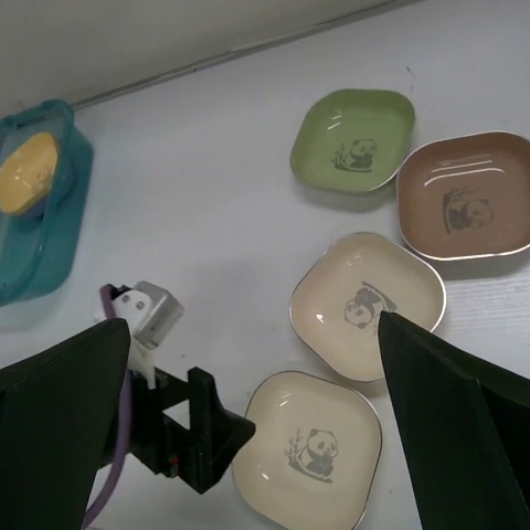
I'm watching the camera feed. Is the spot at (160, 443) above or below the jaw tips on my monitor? The spot at (160, 443) appears below the jaw tips in the image.
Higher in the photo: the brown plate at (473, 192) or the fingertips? In the photo, the brown plate at (473, 192) appears higher than the fingertips.
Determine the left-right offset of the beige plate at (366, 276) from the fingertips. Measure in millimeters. It's 116 mm right.
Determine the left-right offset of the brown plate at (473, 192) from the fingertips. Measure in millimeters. It's 231 mm right.
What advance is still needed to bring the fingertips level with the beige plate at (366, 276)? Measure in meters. Still 0.228 m.
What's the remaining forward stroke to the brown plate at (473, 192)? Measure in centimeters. Still 28.7 cm.
